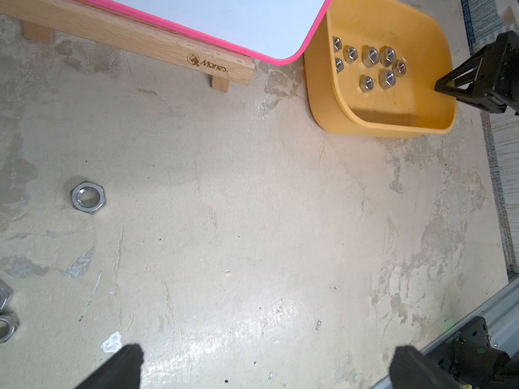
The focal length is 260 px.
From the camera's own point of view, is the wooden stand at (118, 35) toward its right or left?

Left.

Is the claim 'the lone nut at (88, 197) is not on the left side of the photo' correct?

No.

